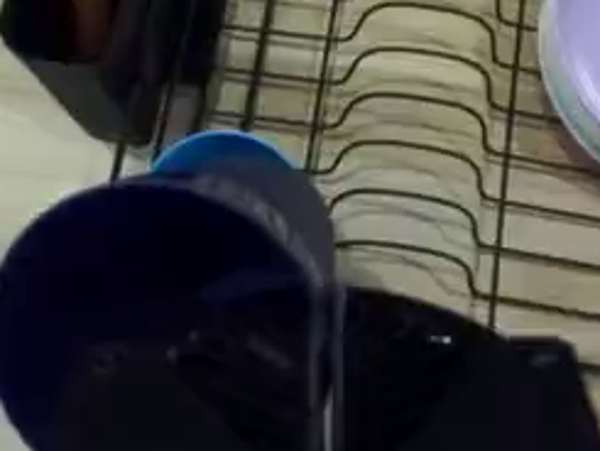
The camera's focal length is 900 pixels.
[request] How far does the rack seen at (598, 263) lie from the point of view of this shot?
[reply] about 49.6 centimeters
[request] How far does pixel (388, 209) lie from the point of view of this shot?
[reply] about 50.2 centimeters
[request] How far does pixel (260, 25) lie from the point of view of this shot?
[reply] about 53.0 centimeters
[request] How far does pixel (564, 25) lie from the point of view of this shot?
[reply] about 47.5 centimeters
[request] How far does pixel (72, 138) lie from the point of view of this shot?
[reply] about 51.0 centimeters
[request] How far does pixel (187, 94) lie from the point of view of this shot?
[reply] about 51.7 centimeters
